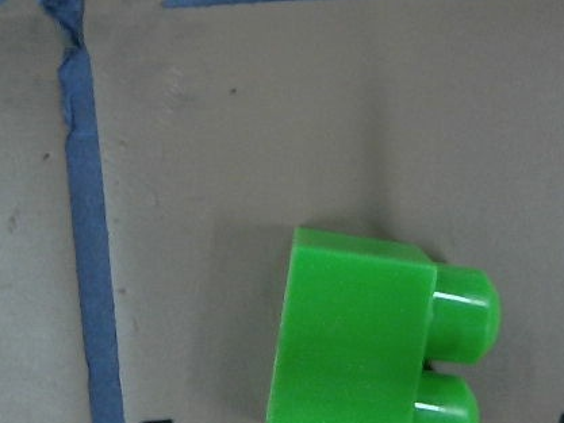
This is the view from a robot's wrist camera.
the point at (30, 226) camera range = 7.6 in.
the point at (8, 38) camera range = 7.3 in.
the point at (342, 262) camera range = 6.2 in.
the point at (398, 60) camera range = 7.2 in.
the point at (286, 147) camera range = 7.4 in.
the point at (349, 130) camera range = 7.3 in.
